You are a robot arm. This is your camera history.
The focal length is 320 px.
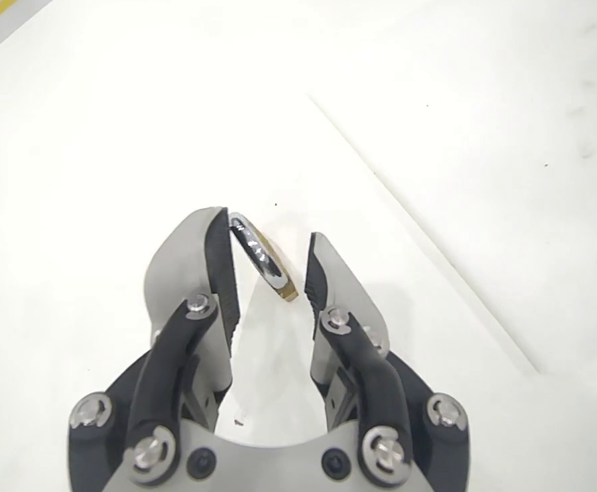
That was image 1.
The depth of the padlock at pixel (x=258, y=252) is 120 mm.
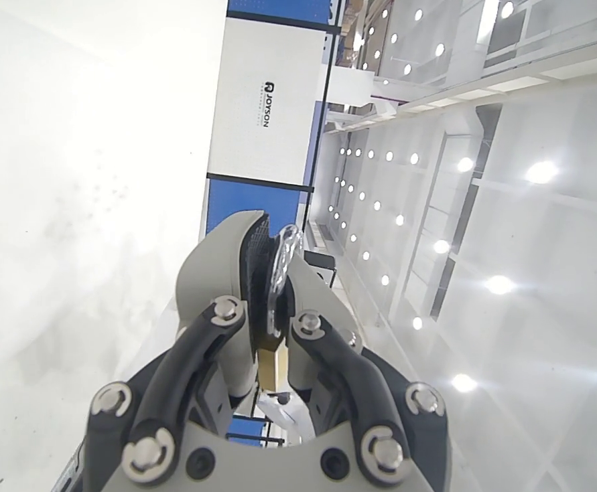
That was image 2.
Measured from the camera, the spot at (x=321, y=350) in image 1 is 90 mm away.
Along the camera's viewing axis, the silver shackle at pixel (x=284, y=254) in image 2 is 122 mm out.
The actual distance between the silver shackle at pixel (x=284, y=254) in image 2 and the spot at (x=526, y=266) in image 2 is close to 4561 mm.
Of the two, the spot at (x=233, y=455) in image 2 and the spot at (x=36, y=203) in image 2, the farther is the spot at (x=36, y=203) in image 2.
